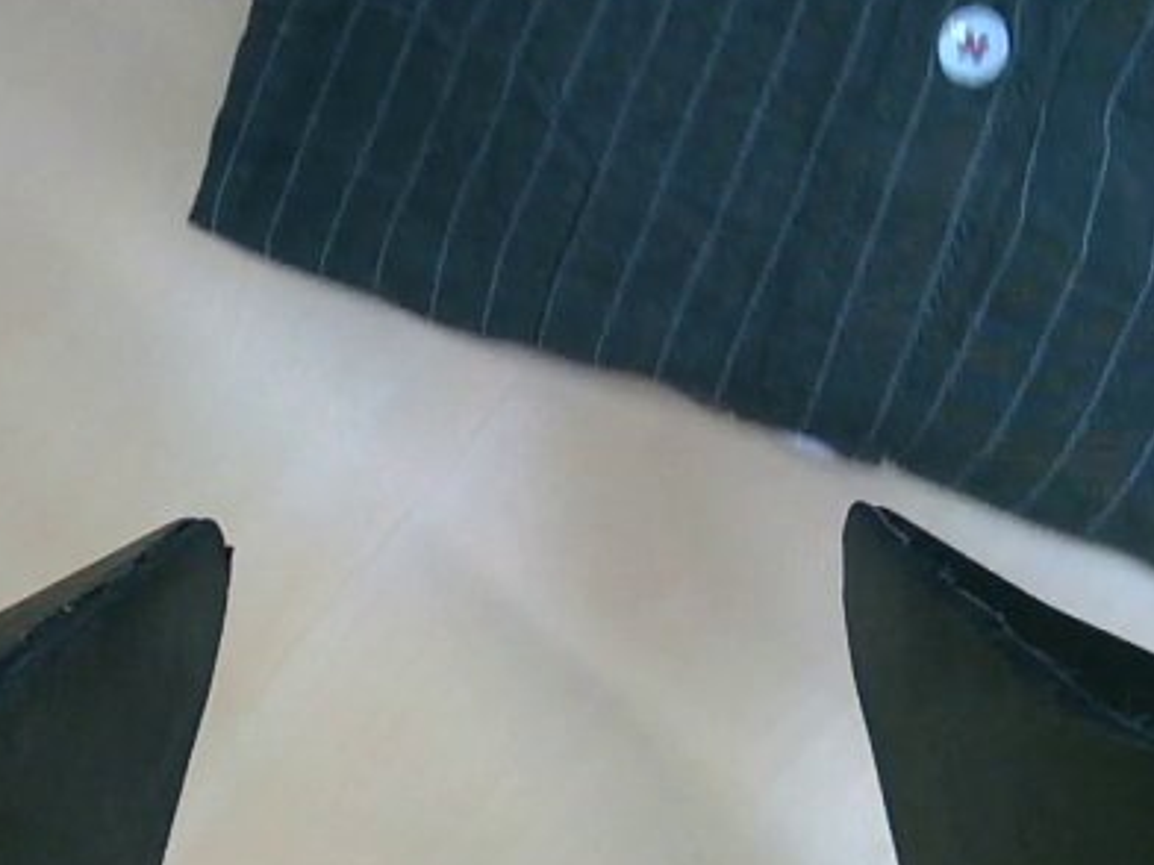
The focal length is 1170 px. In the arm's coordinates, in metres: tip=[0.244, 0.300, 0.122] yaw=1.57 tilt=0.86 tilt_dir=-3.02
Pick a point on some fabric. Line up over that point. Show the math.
Fabric: at (587, 89)
Spot straight below the gripper: (614, 470)
Gap right in the picture: about 0.000 m
Gap up in the picture: about 0.071 m
Picture right, in the arm's axes = (cos(yaw), sin(yaw)) = (cos(1.57), sin(1.57)) = (0.001, 1.000)
Picture up, in the arm's axes = (-sin(yaw), cos(yaw)) = (-1.000, 0.001)
Move = gap right * picture right + gap up * picture up = 0.000 * (0.001, 1.000) + 0.071 * (-1.000, 0.001) = (-0.071, 0.000) m
Goal = tip + move = (0.244, 0.300) + (-0.071, 0.000) = (0.173, 0.300) m
Length of the move = sqrt((-0.071)^2 + 0.000^2) = 0.071 m
Lined up already (within 0.02 m)? 0.071 >= 0.02, so no
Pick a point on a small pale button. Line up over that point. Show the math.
Small pale button: at (972, 42)
Spot straight below the gripper: (614, 470)
Gap right in the picture: about 0.066 m
Gap up in the picture: about 0.076 m
Picture right, in the arm's axes = (cos(yaw), sin(yaw)) = (cos(1.57), sin(1.57)) = (0.001, 1.000)
Picture up, in the arm's axes = (-sin(yaw), cos(yaw)) = (-1.000, 0.001)
Move = gap right * picture right + gap up * picture up = 0.066 * (0.001, 1.000) + 0.076 * (-1.000, 0.001) = (-0.076, 0.066) m
Goal = tip + move = (0.244, 0.300) + (-0.076, 0.066) = (0.168, 0.366) m
Length of the move = sqrt((-0.076)^2 + 0.066^2) = 0.101 m
Lined up already (within 0.02 m)? 0.101 >= 0.02, so no
